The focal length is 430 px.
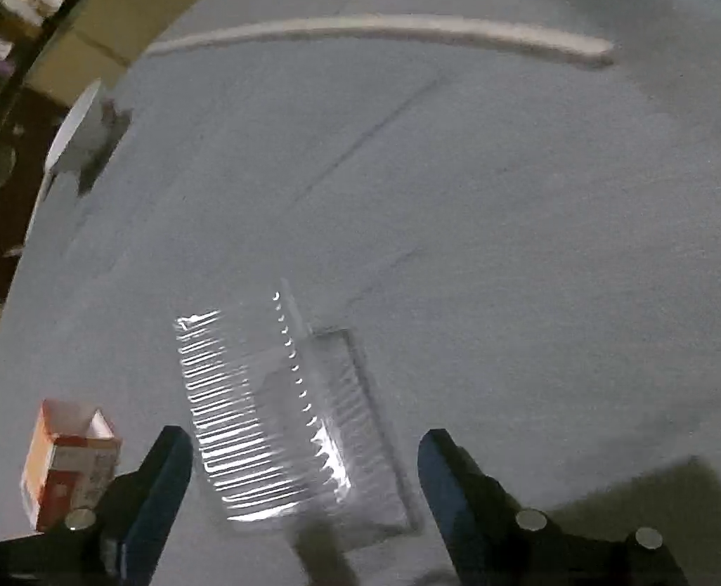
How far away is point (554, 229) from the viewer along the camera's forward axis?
0.439 feet

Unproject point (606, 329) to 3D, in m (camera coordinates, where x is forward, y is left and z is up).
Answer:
(0.115, -0.075, -0.010)

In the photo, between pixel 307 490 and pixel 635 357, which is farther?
pixel 307 490

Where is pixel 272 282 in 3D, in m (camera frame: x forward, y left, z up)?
(0.194, 0.040, 0.005)

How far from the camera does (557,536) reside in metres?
0.069

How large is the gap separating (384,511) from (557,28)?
209mm

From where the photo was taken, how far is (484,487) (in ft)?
0.283

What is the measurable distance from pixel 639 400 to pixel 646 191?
0.067 m

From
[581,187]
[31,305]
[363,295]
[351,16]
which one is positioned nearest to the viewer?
[581,187]

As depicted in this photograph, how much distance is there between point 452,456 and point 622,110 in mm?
136

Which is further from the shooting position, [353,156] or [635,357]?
[353,156]

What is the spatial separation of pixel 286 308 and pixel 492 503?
12.6cm

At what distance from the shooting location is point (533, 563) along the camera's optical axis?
0.206 feet

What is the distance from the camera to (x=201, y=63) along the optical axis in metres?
0.339

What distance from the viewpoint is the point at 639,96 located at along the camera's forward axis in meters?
0.127

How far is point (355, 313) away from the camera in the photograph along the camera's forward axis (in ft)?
0.543

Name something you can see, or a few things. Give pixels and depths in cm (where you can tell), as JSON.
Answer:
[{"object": "grey tablecloth", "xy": [540, 246], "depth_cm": 13.5}, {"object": "clear ribbed plastic container", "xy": [287, 422]}, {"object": "long white rod", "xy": [378, 33], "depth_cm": 21.6}]

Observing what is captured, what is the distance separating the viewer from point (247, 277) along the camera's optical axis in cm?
20.5
